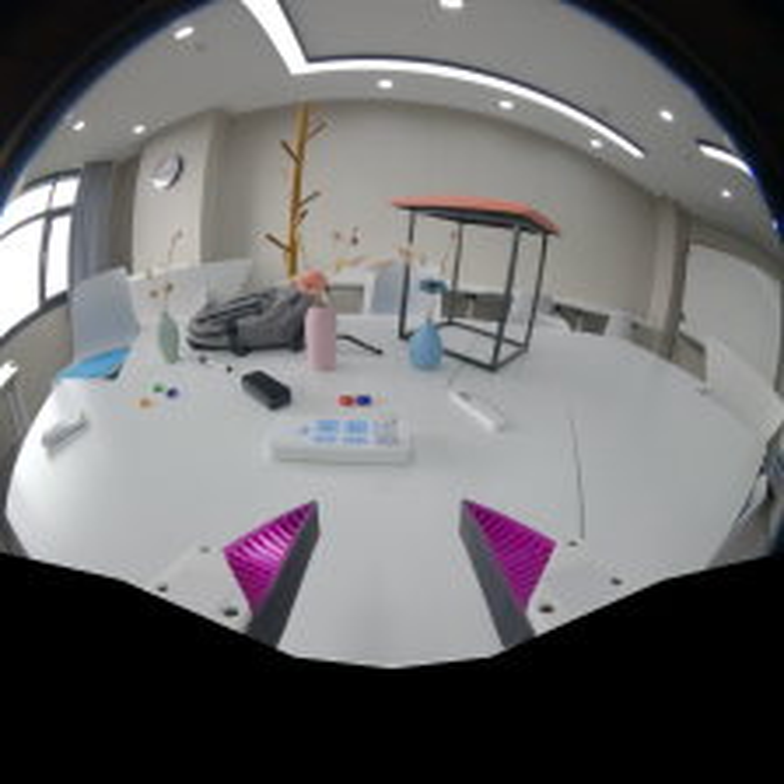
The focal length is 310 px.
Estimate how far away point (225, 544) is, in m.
0.282
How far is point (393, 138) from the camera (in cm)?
222.0
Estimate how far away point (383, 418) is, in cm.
50.3
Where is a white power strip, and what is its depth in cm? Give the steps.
Position in the image: (323, 439)
Edge pixels: (271, 439), (411, 439)
Apparent size = 411 − 271 = 140 px
Actual size ≈ 21.1 cm
Depth = focal length × actual size ÷ apparent size = 310 × 21.1 ÷ 140 = 46.7 cm
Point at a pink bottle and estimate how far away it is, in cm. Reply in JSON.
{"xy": [320, 323], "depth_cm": 68.3}
